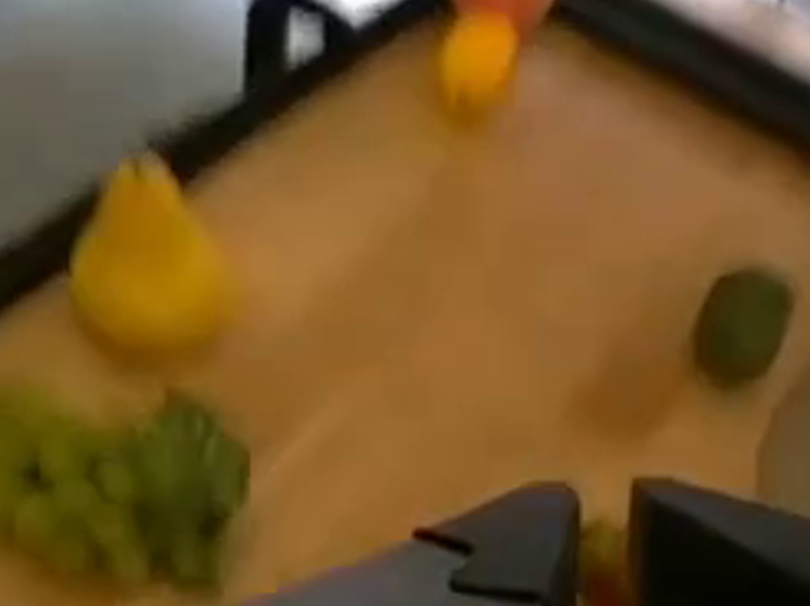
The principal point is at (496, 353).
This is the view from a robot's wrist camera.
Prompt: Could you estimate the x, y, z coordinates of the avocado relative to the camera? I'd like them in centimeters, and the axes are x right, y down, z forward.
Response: (13.2, -2.1, 56.5)

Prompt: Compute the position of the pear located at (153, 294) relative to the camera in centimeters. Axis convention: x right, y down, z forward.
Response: (-15.5, -2.6, 48.0)

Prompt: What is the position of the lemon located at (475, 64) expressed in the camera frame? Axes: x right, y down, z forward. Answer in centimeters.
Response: (-1.3, -17.7, 65.7)

